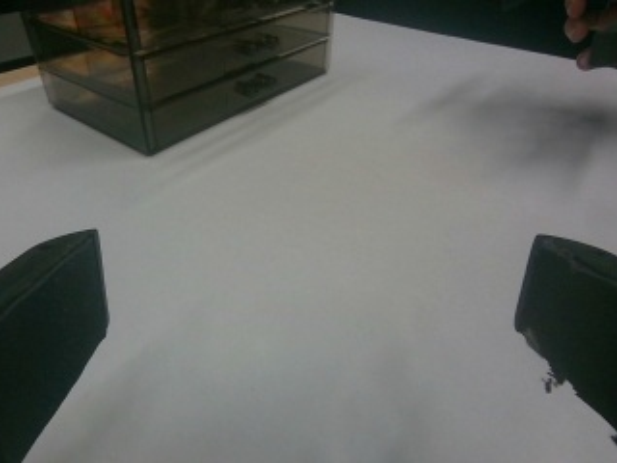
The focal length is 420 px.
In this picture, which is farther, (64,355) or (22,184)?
(22,184)

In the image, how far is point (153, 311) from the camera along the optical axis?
18.7 cm

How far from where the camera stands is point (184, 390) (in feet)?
0.524

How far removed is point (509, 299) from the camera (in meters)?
0.214

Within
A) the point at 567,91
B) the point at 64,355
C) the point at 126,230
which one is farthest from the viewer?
the point at 567,91

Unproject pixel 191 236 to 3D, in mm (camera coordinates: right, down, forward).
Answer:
(-65, 3, 229)

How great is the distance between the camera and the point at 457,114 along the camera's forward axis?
38.0cm

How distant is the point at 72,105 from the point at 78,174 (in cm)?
8.5

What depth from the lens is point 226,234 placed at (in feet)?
0.762

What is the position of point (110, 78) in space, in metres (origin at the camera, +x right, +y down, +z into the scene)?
(-0.132, -0.102, 0.268)

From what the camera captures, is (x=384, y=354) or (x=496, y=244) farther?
(x=496, y=244)

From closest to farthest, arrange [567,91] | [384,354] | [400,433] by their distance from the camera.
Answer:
[400,433]
[384,354]
[567,91]

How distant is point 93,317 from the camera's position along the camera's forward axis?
7.6cm

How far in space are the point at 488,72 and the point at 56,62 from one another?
0.423 meters

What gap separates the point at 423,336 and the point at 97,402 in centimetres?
13.8

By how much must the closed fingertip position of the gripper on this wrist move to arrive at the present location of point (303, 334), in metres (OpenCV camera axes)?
(-0.002, 0.038, 0.072)

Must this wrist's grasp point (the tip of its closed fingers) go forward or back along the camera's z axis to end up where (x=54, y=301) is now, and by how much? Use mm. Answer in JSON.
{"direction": "back", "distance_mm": 48}

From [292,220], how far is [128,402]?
0.429 feet

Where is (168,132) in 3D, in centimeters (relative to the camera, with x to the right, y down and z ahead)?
(-10.0, -7.1, 29.2)

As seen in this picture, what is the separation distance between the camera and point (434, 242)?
24.3cm

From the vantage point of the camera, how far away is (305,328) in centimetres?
18.8

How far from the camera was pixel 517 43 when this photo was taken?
0.568 meters

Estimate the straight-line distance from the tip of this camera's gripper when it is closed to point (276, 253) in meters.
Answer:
0.111

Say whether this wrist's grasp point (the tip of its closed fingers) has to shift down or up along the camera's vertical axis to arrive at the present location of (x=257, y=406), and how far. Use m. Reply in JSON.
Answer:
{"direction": "down", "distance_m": 0.059}

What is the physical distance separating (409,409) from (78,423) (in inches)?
4.89

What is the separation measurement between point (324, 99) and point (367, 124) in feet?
0.188

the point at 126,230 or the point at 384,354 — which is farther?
the point at 126,230
